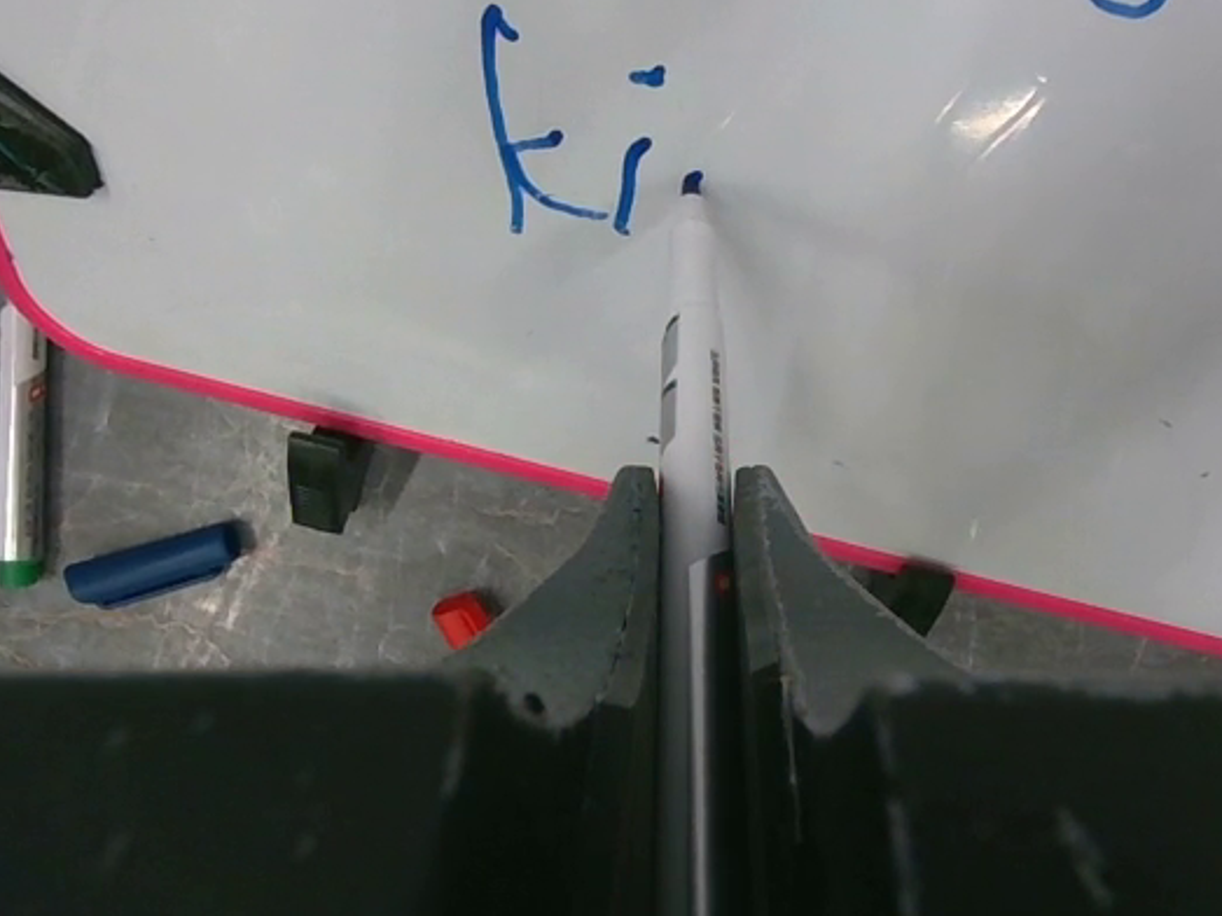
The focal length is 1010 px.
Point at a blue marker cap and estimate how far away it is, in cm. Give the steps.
Pixel: (125, 578)
Edges: (69, 592), (241, 545)
Span in pixels = sqrt((241 - 69)**2 + (592 - 545)**2) = 178 px
Physical span ~ 4.4 cm
Depth = focal length * physical span / span in pixels = 1010 * 4.4 / 178 = 25.0 cm
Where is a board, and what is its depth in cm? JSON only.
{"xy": [1183, 110], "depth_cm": 16.1}
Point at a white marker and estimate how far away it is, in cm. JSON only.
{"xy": [22, 347], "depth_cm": 26.0}
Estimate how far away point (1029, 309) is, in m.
0.193
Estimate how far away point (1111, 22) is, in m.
0.153
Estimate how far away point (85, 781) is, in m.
0.031
